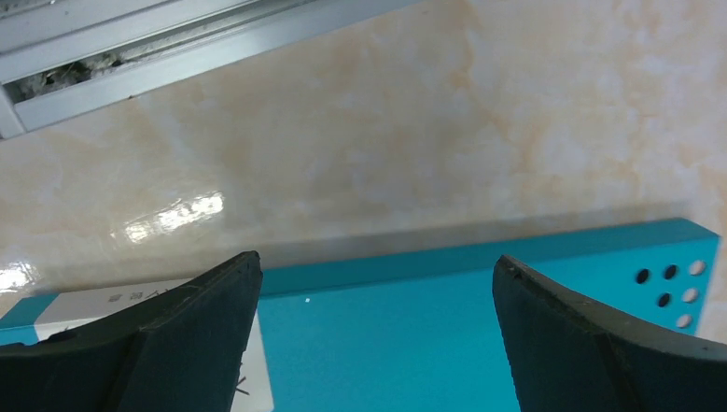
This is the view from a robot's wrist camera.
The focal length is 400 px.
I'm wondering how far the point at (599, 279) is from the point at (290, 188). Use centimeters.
14.5 centimetres

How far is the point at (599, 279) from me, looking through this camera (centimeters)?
18.1 centimetres

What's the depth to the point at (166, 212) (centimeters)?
16.7 centimetres

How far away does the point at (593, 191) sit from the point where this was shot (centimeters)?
19.1 centimetres

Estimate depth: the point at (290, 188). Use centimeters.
17.2 centimetres

